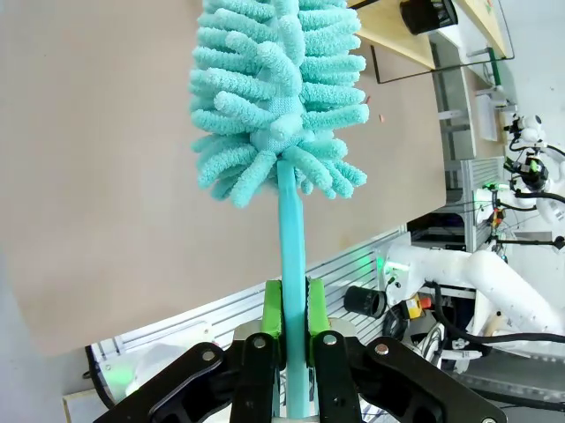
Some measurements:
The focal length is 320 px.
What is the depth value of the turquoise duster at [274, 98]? 11.6 centimeters.
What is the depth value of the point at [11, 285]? 28.1 centimeters.
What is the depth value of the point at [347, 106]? 12.8 centimeters.
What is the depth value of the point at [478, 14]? 33.6 centimeters.
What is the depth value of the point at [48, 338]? 30.8 centimeters.
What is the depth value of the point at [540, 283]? 281.5 centimeters.
